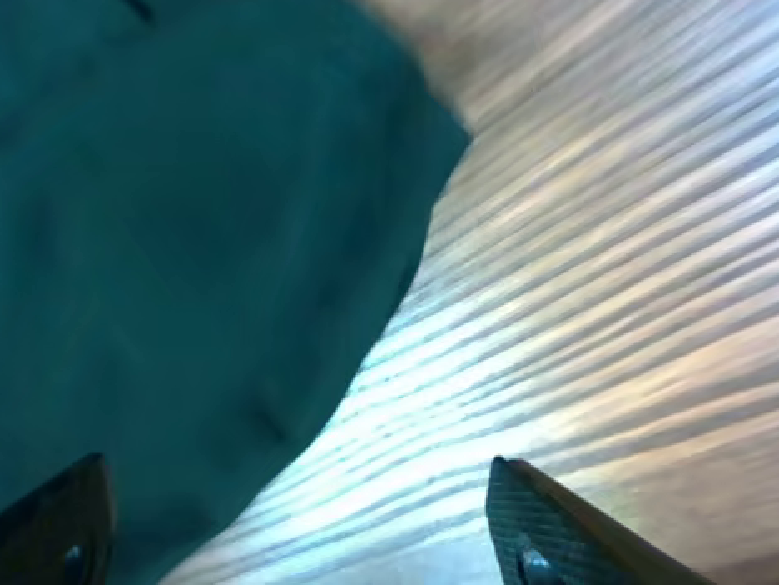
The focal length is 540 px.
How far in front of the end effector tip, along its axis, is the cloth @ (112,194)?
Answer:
Close to 0.114 meters.
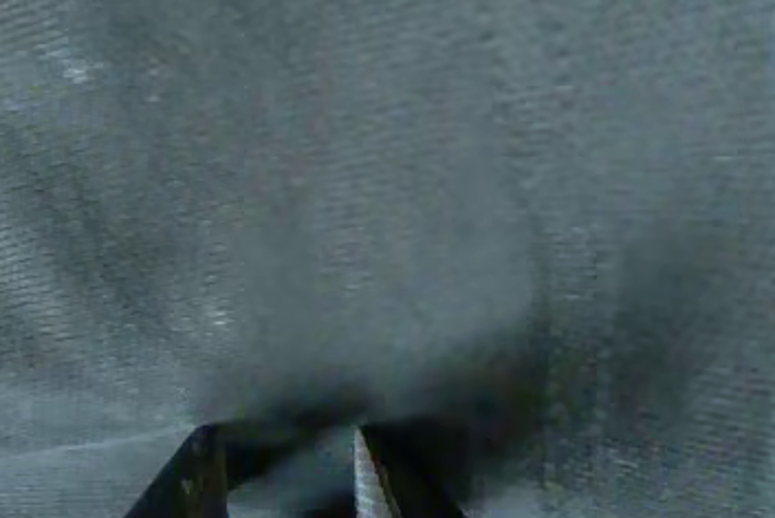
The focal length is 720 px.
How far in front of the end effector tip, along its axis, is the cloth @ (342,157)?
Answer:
Close to 0.006 meters.
